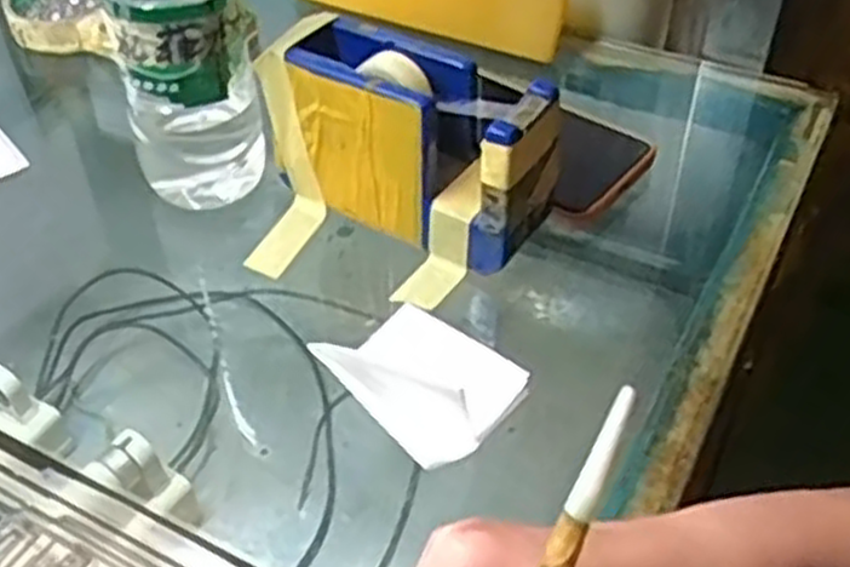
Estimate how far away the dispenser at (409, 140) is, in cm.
43.4
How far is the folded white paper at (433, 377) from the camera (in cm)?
36.5
